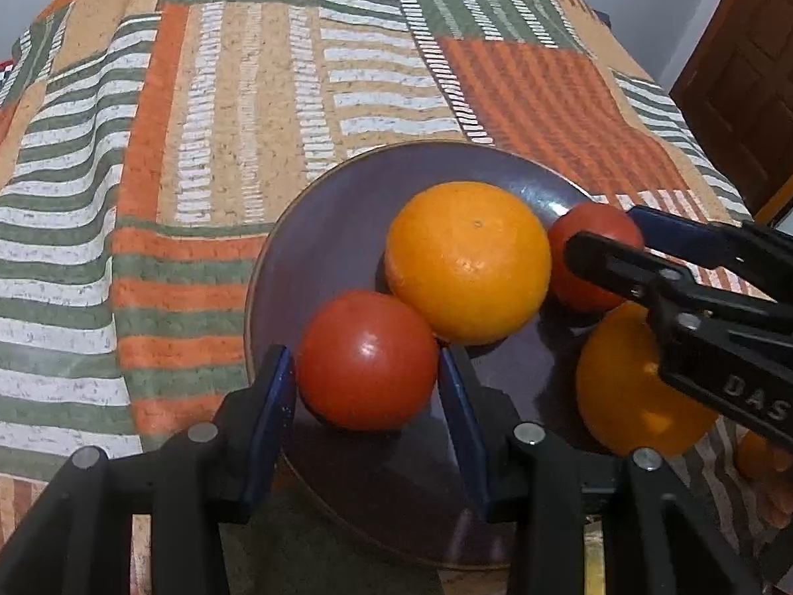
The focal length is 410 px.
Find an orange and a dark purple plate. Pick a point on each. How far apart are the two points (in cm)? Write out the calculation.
Orange: pixel (466, 257), depth ≈ 13.0 cm
Dark purple plate: pixel (392, 487), depth ≈ 12.3 cm
Gap in the image plane ≈ 8.2 cm
Depth gap = 13.0 − 12.3 = 0.7 cm
Straight-line distance = √(gap in the image plane² + depth gap²) = √(8.2² + 0.7²) = 8.2 cm
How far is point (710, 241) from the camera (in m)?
0.128
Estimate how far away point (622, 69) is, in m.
0.367
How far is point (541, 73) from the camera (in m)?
0.301
